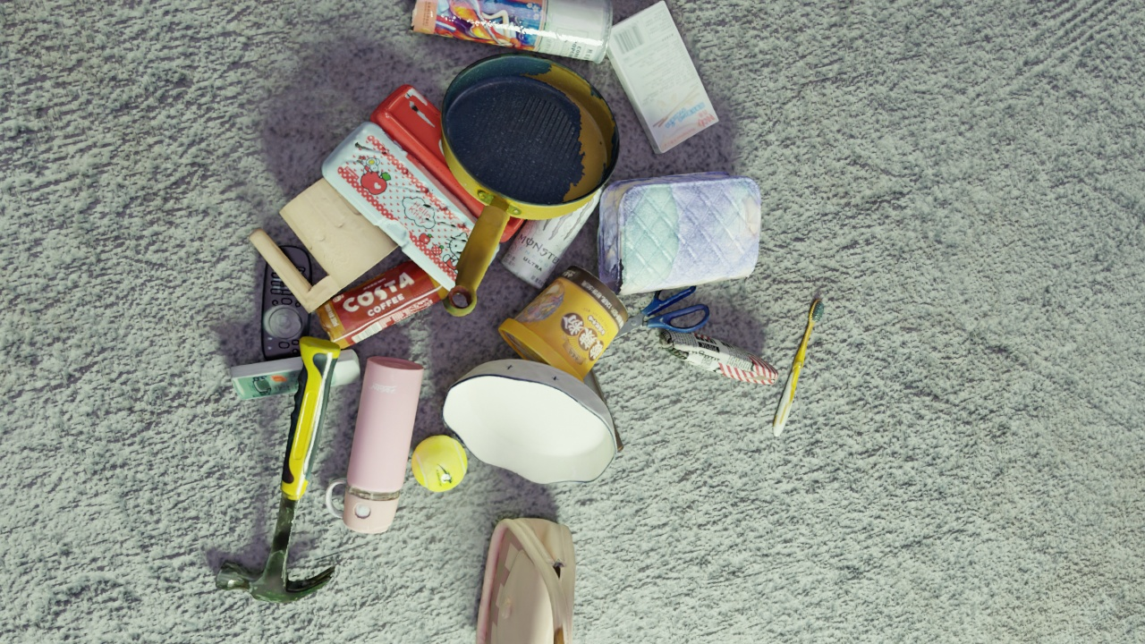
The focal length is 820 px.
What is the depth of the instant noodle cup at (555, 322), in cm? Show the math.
Edges: (598, 278), (524, 359)
Real size across the line of sight ≈ 12.7 cm
Size in pixels = √((598 - 524)² + (359 - 278)²) = 110 px
Depth = focal length × real size / size in pixels = 820 × 12.7 / 110 = 94.7 cm
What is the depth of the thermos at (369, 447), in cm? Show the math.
Edges: (401, 359), (353, 531)
Real size across the line of sight ≈ 20.7 cm
Size in pixels = √((401 - 353)² + (531 - 359)²) = 179 px
Depth = focal length × real size / size in pixels = 820 × 20.7 / 179 = 94.8 cm
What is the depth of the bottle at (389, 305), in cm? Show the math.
Edges: (324, 331), (431, 277)
Real size across the line of sight ≈ 13.4 cm
Size in pixels = √((431 - 324)² + (331 - 277)²) = 120 px
Depth = focal length × real size / size in pixels = 820 × 13.4 / 120 = 91.6 cm
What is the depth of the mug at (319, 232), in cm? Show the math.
Edges: (279, 278), (359, 212)
Real size across the line of sight ≈ 11.1 cm
Size in pixels = √((359 - 279)² + (278 - 212)²) = 104 px
Depth = focal length × real size / size in pixels = 820 × 11.1 / 104 = 87.5 cm
